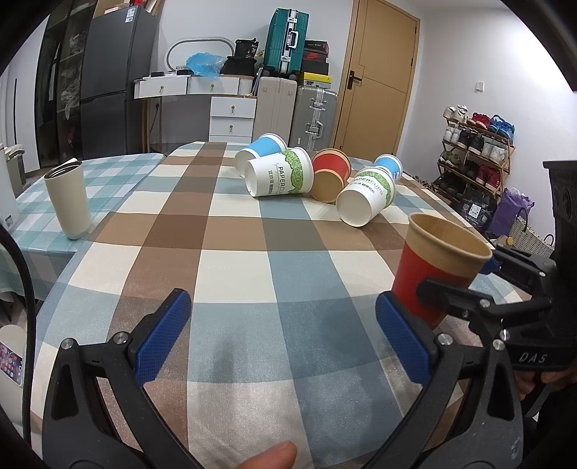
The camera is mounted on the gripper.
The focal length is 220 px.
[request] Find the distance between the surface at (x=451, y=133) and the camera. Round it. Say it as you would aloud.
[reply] Five feet
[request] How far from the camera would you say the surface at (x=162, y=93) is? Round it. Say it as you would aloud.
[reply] Four feet
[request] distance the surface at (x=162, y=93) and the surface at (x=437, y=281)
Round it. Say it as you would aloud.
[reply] Six feet
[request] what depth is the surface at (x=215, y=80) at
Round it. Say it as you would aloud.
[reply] Four feet
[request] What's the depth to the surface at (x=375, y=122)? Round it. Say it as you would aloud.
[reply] Eight feet
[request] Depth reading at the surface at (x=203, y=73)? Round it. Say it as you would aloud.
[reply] Four feet
